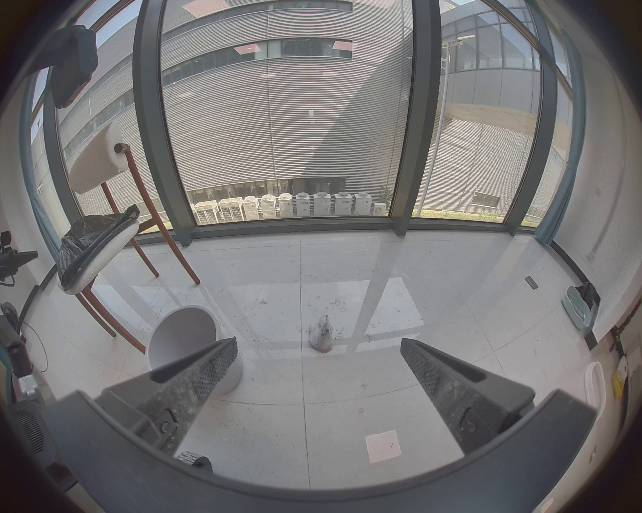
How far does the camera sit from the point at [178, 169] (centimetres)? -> 82.7 centimetres
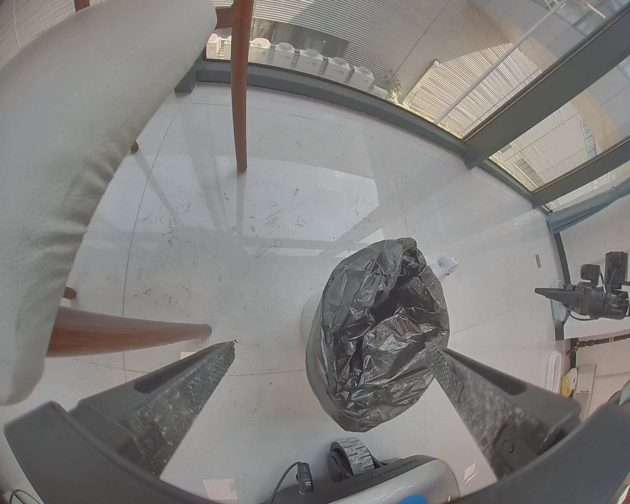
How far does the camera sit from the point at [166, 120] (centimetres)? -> 48.0 centimetres
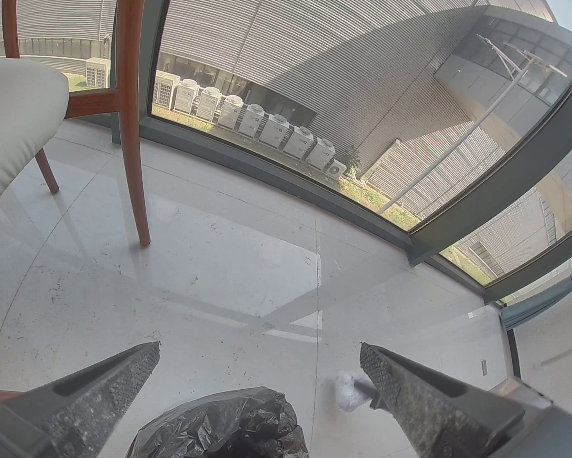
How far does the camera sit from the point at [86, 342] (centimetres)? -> 28.8 centimetres
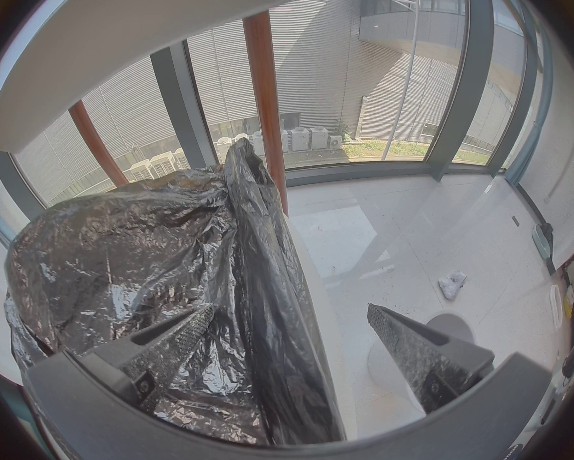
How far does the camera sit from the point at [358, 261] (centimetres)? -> 59.7 centimetres
